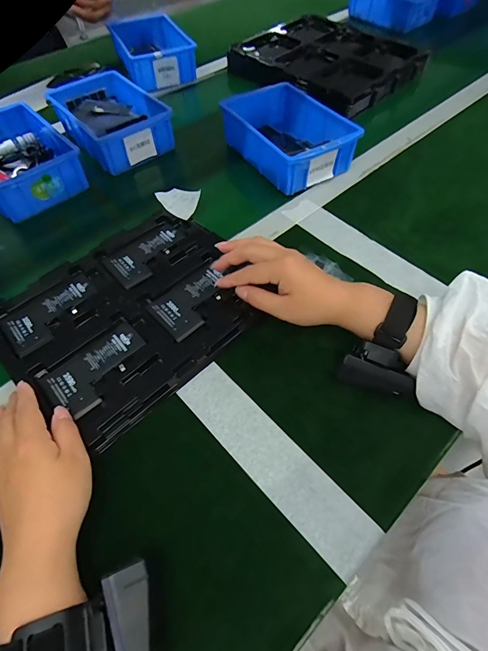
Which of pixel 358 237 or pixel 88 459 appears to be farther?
pixel 358 237

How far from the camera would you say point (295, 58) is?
2.349ft

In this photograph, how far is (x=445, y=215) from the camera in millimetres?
475

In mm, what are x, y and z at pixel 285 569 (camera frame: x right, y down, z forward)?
(32, 191, 269)

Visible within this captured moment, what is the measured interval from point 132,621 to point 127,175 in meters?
0.571

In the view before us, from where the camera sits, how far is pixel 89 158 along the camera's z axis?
1.799ft

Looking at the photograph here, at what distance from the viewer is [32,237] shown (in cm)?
53.2

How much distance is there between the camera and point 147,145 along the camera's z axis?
21.54 inches

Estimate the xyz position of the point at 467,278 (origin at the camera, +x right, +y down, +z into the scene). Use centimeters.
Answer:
(21.1, -4.4, 32.4)

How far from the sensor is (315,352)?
359mm

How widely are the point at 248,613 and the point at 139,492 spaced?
0.396 feet

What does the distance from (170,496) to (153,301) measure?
0.660 ft

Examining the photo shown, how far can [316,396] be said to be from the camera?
0.341 meters

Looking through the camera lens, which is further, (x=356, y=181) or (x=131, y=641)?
(x=356, y=181)

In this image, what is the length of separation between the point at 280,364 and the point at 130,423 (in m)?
0.157

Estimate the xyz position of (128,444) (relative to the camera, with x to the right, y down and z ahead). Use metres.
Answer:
(-0.103, 0.106, 0.306)

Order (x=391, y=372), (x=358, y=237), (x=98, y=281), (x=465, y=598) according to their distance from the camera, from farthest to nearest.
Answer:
(x=358, y=237) → (x=98, y=281) → (x=391, y=372) → (x=465, y=598)

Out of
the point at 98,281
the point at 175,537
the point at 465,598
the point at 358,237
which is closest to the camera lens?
the point at 465,598

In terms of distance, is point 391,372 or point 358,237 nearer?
point 391,372

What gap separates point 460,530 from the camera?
23.0cm

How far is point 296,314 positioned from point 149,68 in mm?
640

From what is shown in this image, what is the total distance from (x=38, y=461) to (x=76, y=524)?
5.5 centimetres

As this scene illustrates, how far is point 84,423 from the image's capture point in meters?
0.310
